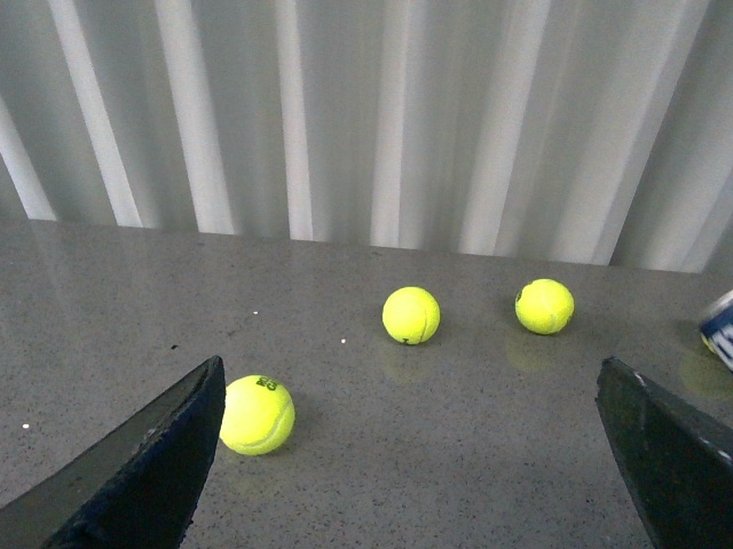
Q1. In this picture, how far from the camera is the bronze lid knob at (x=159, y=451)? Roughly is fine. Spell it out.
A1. Bronze lid knob not found.

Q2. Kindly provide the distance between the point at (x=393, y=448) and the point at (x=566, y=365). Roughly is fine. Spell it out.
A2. Ten inches.

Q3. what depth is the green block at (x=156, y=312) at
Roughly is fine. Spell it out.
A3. Not in the image.

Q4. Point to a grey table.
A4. (x=345, y=493)

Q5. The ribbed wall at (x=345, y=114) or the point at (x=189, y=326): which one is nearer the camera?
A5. The point at (x=189, y=326).

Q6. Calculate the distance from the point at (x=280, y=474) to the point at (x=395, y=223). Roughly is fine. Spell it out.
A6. Eighteen inches.

